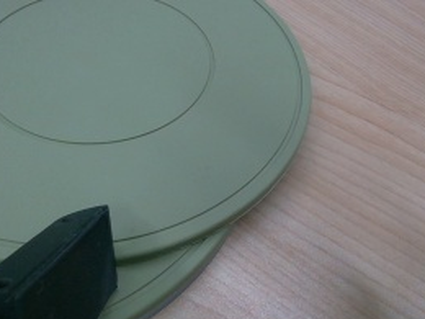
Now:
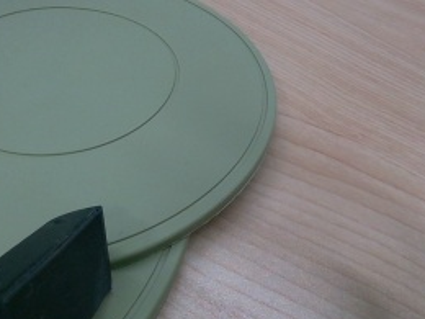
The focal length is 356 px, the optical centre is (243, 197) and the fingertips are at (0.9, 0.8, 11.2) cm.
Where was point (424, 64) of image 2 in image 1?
out of view
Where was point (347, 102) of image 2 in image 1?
[400, 80]
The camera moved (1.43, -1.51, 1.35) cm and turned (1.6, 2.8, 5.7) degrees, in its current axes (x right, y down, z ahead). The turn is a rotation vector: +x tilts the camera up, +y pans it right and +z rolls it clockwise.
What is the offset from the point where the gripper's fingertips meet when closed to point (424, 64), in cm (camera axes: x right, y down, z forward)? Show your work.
In image 1: out of view, so can't triangulate
Depth by eye ~ 18.9 cm
Right of the camera = (x - centre x) * depth / focal length = (424 - 243) * 18.9 / 356 = 9.6 cm
Down from the camera = (y - centre y) * depth / focal length = (64 - 197) * 18.9 / 356 = -7.1 cm
From the fingertips = (right, down, depth) - fingertips = (9.6, -7.1, 18.9) - (0.9, 0.8, 11.2) = (8.7, -7.9, 7.7) cm
Would closing now pinch that exact spot? no
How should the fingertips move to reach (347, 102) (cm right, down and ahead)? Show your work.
In image 1: (400, 80)
Lens distortion: small
Without the rotation = (400, 80) rotated by (-1.6, -2.8, -5.7) degrees = (367, 79)
Shift in y = 79 - 102 = -23 px
Pixels from centre = 79 - 197 = -118 px
Depth = (focal length * move down - pixels from centre * move ahead) / shift = (356 * (-1.51) - (-118) * 1.35) / (-23) = (-537.56 - (-159.3)) / (-23) = -378.26 / (-23) = 16.4 cm
Right of the camera = (x - centre x) * depth / focal length = (347 - 243) * 16.4 / 356 = 4.8 cm
Down from the camera = (y - centre y) * depth / focal length = (102 - 197) * 16.4 / 356 = -4.4 cm
From the fingertips = (right, down, depth) - fingertips = (4.8, -4.4, 16.4) - (0.9, 0.8, 11.2) = (3.9, -5.2, 5.2) cm
Would closing now pinch that exact spot? no
